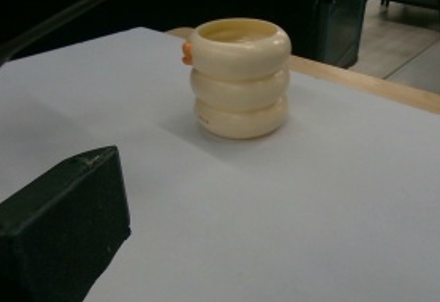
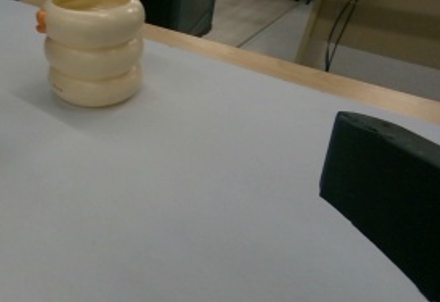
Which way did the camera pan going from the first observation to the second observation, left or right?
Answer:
right
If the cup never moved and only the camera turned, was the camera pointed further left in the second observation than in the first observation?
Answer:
no
